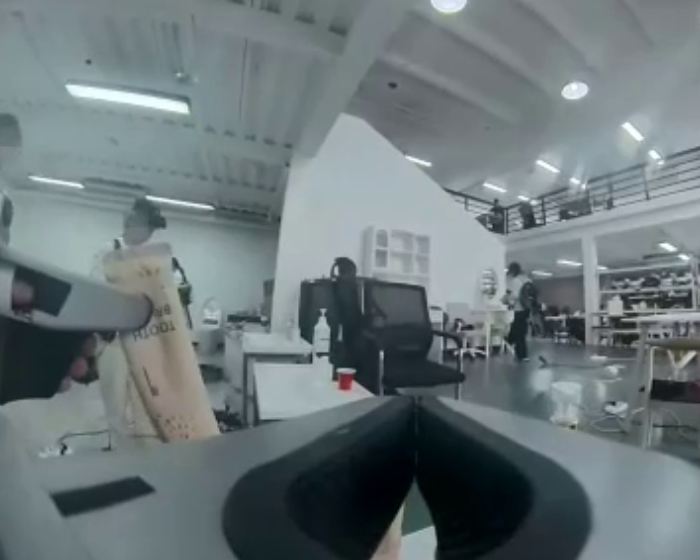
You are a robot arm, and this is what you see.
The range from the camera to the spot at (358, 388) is 1.18 m.
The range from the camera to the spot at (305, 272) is 3.20 m.
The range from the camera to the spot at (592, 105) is 4.52 m.
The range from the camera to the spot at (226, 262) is 5.22 m.
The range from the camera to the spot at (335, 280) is 2.25 m.
